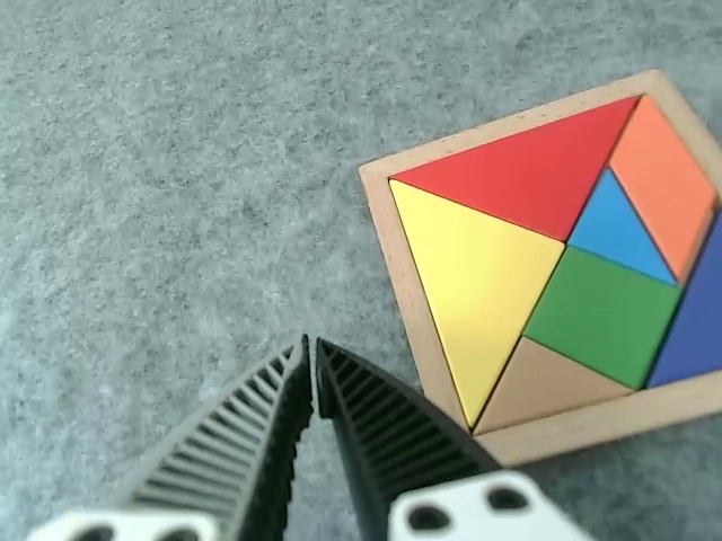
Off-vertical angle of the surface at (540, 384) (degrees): 88 deg
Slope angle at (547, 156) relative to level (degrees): 0 deg
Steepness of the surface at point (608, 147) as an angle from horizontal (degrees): 2 deg
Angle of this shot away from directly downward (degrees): 28 deg
